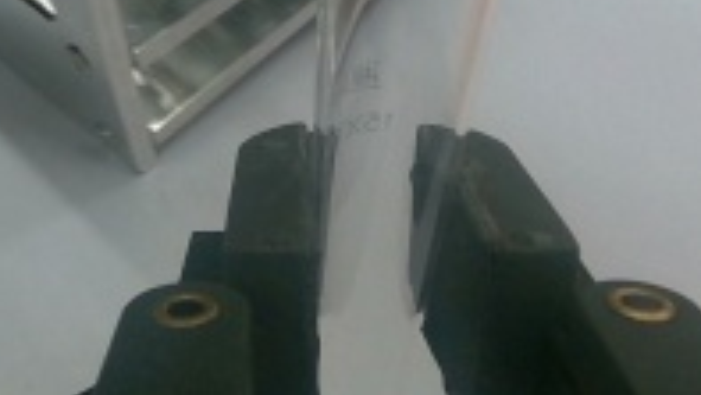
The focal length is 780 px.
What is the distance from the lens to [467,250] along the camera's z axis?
0.082 meters

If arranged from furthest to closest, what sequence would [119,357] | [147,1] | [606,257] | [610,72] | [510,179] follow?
[610,72] → [606,257] → [147,1] → [510,179] → [119,357]

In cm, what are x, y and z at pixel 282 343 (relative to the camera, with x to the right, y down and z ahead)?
(-0.7, 1.5, 7.9)

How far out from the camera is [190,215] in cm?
20.9

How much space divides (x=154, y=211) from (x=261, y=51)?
5.7 cm

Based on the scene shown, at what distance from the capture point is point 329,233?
0.087 metres

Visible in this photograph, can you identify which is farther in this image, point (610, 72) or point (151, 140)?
point (610, 72)

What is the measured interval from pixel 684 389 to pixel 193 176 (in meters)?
0.171

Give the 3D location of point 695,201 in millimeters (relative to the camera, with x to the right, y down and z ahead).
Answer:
(96, 1, 221)

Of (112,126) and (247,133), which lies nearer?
(112,126)

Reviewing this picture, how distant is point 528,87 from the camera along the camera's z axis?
0.794 feet

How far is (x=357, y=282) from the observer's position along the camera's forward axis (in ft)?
0.299

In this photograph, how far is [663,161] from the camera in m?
0.228

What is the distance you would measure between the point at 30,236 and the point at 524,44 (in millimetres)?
162

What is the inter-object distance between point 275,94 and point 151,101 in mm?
42

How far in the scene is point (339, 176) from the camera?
82 millimetres

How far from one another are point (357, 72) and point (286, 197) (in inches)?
0.74

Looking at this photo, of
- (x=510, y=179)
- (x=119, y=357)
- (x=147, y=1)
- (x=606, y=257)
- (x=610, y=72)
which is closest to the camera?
(x=119, y=357)

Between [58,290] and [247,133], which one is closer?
[58,290]

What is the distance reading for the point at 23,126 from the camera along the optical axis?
0.223m

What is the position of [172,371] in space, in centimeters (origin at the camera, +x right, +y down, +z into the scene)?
(-1.5, 1.5, 6.4)

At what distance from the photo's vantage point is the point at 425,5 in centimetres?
6.9

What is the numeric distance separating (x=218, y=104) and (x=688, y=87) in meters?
0.145
